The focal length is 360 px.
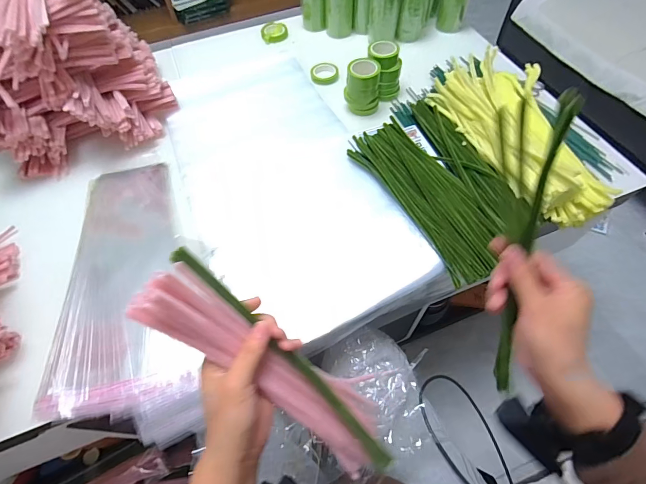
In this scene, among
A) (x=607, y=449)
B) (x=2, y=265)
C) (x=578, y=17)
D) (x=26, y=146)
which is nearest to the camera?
(x=607, y=449)

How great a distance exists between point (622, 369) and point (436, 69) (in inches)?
38.18

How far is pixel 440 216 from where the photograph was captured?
21.38 inches

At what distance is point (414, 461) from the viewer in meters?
0.477

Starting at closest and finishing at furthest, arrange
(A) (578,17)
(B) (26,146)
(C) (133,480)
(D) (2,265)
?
(D) (2,265)
(B) (26,146)
(C) (133,480)
(A) (578,17)

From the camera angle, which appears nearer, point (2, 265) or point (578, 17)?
point (2, 265)

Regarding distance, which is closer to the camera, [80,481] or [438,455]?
[438,455]

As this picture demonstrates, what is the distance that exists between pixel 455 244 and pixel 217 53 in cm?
72.6

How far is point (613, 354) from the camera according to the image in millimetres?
1012

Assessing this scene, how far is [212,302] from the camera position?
0.924ft

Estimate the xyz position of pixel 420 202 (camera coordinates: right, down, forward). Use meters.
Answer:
(0.153, -0.061, 0.557)

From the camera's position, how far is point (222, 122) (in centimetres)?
72.9

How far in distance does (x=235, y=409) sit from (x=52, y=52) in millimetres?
627

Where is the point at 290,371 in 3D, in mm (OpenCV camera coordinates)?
(-30, 119, 327)

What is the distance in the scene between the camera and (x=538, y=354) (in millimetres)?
294

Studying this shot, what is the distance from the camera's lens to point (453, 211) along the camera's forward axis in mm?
543

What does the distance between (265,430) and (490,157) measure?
20.44 inches

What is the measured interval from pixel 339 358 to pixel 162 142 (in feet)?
1.716

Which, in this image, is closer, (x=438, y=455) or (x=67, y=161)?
(x=438, y=455)

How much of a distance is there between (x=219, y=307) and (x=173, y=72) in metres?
0.745

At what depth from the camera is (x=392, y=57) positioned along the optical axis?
2.203ft

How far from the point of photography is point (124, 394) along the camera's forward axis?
0.442 metres

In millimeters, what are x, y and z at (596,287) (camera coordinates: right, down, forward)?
(825, 139, 1071)
